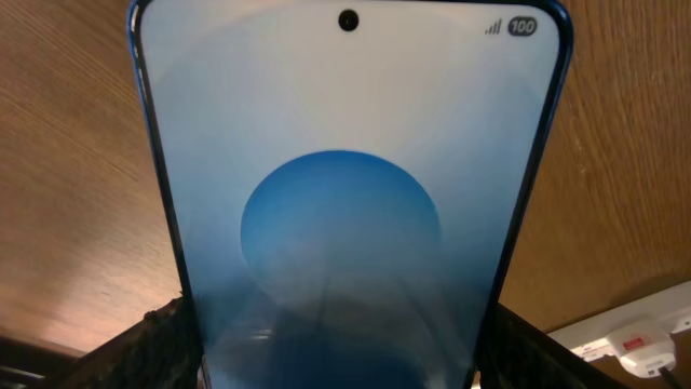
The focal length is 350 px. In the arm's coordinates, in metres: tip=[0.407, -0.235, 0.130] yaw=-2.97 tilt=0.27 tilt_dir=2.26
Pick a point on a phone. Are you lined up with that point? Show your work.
Phone: at (349, 115)
Where the gripper would land: (342, 319)
Gap right in the image ≈ 0.002 m
Gap up in the image ≈ 0.057 m
Image right, in the arm's axes = (cos(yaw), sin(yaw)) = (cos(-2.97), sin(-2.97)) = (-0.985, -0.171)
Image up, in the arm's axes = (-sin(yaw), cos(yaw)) = (0.171, -0.985)
Move = gap right · image right + gap up · image up = 0.002 · (-0.985, -0.171) + 0.057 · (0.171, -0.985) = (0.008, -0.056) m
Goal = tip + move = (0.407, -0.235) + (0.008, -0.056) = (0.415, -0.291) m
Length of the move = √(0.008² + (-0.056)²) = 0.057 m
Lined up (within 0.02 m)? 0.057 ≥ 0.02, so no
